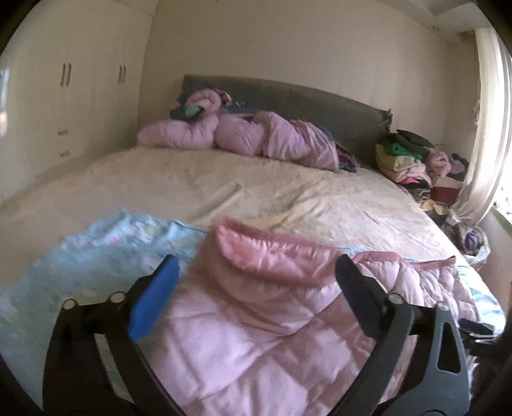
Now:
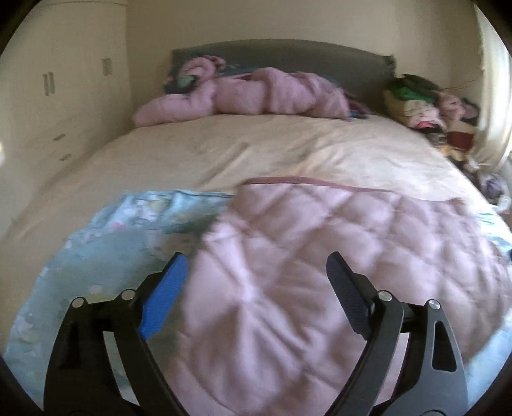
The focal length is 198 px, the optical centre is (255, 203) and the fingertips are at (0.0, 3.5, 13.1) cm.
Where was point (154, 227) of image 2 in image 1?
[149, 249]
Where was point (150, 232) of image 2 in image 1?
[146, 253]
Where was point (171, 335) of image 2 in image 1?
[157, 342]
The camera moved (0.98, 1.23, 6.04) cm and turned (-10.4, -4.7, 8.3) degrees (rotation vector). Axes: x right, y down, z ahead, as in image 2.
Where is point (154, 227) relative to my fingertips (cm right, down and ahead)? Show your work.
Match in image 1: (149, 249)
Lens distortion: too large to triangulate
Estimated depth ≈ 32.7 cm
Right of the camera ≈ -18.5 cm
Down from the camera ≈ 4.3 cm
Offset = (right, down, depth) − fingertips = (-18.5, 4.3, 32.7) − (0.0, 3.5, 13.1) = (-18.5, 0.8, 19.6) cm
Would closing now pinch that exact spot? no
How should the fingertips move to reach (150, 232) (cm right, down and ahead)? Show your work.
Match in image 1: (146, 253)
Lens distortion: too large to triangulate
Estimated depth ≈ 31.6 cm
Right of the camera ≈ -18.8 cm
Down from the camera ≈ 5.2 cm
Offset = (right, down, depth) − fingertips = (-18.8, 5.2, 31.6) − (0.0, 3.5, 13.1) = (-18.8, 1.7, 18.5) cm
Would closing now pinch that exact spot? no
